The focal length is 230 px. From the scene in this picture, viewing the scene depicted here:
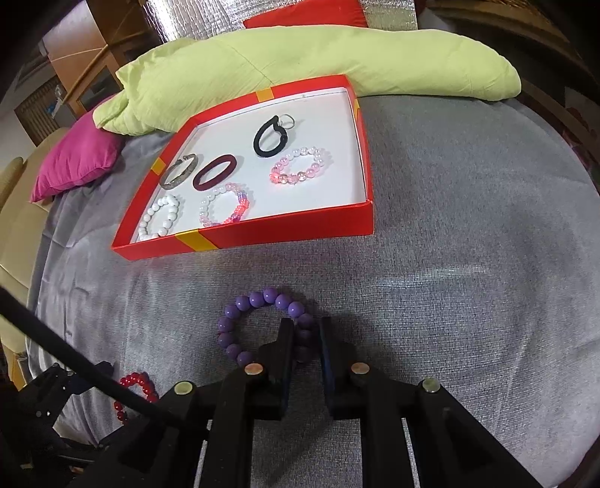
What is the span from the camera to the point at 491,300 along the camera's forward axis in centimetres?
10.5

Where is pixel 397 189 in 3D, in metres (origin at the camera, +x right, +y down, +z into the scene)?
(0.072, -0.058, 0.160)

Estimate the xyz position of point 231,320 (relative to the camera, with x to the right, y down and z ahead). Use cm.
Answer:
(-4.6, 3.5, 13.7)

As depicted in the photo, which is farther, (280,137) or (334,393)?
(280,137)

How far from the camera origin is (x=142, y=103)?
0.882 ft

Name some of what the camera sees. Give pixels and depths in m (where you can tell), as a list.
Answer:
- maroon bangle (216, 171)
- white bead bracelet (159, 218)
- purple bead bracelet (263, 322)
- silver cuff (180, 171): 0.260 m
- shallow red tray (293, 233): 0.149 m

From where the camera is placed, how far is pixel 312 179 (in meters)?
0.177

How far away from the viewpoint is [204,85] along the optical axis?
26.6cm

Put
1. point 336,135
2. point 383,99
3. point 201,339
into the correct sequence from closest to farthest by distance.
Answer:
1. point 201,339
2. point 336,135
3. point 383,99

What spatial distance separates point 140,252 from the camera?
0.615ft

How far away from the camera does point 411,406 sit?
6.3 cm

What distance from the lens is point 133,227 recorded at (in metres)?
0.221

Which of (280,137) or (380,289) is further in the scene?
(280,137)

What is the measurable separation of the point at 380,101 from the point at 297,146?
154mm

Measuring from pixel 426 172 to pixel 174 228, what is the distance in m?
0.239

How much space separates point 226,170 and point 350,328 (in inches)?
7.34

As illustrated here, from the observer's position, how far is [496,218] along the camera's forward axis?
0.129m

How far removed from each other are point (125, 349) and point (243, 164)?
21.6cm
